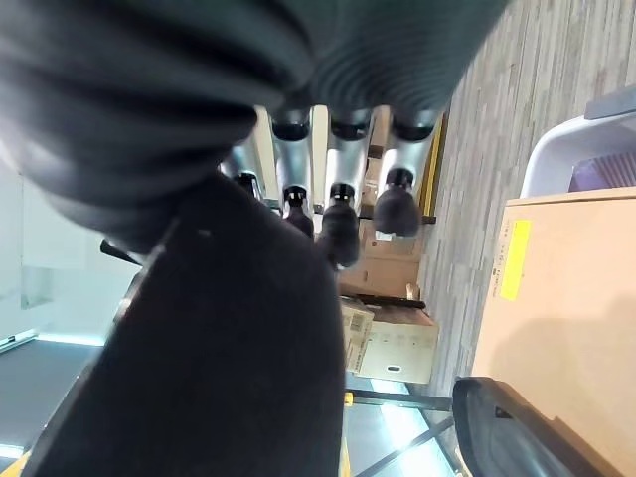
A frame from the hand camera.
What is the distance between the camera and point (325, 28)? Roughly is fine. It's roughly 60 mm from the lens.
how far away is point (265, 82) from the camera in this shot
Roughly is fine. The depth is 64 mm.
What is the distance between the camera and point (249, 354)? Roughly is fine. Maybe 75 mm.
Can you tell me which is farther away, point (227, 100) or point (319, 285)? Point (319, 285), I'd say.
